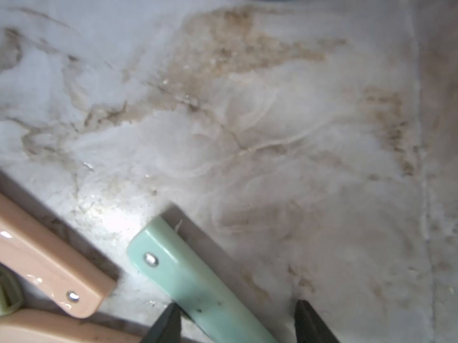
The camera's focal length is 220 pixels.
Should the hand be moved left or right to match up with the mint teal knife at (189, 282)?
Left.

